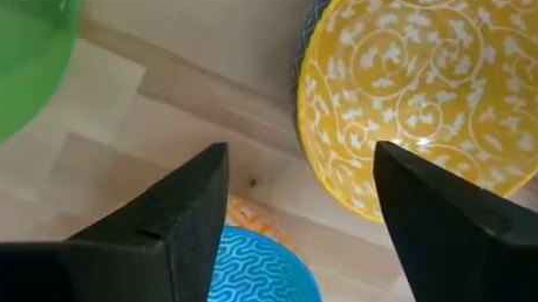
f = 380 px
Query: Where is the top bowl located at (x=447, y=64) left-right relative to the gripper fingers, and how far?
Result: 7.5cm right.
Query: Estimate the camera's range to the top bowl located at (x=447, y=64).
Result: Its depth is about 18.9cm.
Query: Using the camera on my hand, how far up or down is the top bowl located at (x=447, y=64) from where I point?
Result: Just 0.5cm up.
